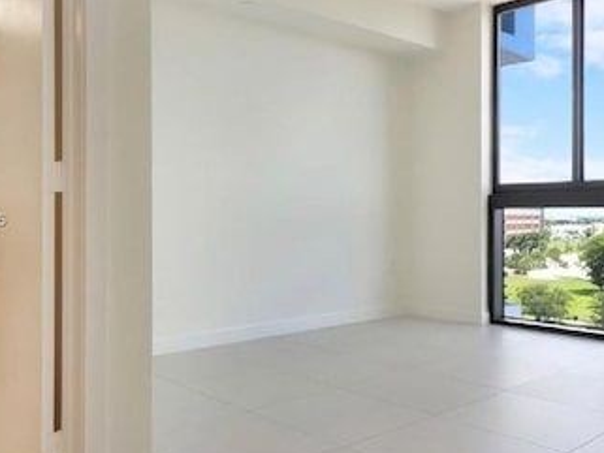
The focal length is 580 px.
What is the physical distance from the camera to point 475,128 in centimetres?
523

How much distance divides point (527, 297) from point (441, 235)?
1.00 metres

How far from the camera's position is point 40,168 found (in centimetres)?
190

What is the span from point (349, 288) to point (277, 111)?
1756mm

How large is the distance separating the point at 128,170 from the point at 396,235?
4.21m

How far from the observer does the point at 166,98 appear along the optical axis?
4.32 metres

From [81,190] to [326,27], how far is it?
3.49 meters

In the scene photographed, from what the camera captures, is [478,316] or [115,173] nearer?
[115,173]

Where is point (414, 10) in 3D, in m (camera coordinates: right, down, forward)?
(1.04, -1.97, 5.23)

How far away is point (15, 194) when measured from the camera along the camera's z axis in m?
2.10

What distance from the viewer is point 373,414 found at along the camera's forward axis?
2.89 m

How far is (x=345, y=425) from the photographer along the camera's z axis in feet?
9.01

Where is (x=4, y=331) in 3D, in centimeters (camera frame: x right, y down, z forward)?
(-104, 37, 221)

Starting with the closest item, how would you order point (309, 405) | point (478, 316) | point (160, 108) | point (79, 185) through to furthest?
point (79, 185), point (309, 405), point (160, 108), point (478, 316)

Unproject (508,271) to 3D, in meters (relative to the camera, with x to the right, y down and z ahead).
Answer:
(1.93, 0.42, 5.23)

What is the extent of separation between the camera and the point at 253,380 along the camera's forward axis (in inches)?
141

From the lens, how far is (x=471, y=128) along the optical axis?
5257mm

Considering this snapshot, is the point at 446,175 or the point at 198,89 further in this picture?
the point at 446,175

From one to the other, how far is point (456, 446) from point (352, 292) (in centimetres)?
309

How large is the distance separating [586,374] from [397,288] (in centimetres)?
255

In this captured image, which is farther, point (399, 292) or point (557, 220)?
point (399, 292)

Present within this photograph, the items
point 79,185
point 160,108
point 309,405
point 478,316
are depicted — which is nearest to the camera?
point 79,185

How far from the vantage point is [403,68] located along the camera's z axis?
5.80 metres
